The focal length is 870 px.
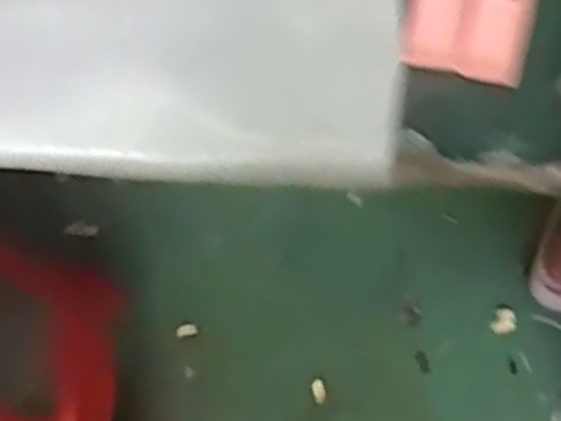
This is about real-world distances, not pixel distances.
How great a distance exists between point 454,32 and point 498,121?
0.076 meters

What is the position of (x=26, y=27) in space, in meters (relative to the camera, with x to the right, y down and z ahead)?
(-0.196, -0.142, 0.717)

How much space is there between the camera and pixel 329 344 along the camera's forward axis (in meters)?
1.302

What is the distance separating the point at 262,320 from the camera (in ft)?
4.332

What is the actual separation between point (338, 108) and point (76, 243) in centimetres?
83.3

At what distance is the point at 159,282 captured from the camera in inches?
52.60

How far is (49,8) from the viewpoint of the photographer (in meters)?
0.715

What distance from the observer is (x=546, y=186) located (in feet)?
1.886

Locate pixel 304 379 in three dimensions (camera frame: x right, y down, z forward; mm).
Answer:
(37, 253, 1295)

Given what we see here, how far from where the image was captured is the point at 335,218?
1.324m

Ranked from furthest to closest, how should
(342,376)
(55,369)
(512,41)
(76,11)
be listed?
(342,376) → (55,369) → (76,11) → (512,41)

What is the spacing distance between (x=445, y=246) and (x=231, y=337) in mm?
351

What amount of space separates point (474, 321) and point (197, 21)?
2.471 feet

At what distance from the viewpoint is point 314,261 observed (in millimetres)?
1323

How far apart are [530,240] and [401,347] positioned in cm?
25.3

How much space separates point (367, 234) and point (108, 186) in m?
0.420

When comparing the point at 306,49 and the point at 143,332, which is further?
the point at 143,332

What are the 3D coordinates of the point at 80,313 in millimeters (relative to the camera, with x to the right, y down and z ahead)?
(-257, 135, 1173)

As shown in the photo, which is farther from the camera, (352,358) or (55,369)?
(352,358)

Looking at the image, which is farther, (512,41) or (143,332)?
(143,332)

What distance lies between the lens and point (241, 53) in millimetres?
673

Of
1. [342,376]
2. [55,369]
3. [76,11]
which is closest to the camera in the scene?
[76,11]

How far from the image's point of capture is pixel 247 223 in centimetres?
133.3
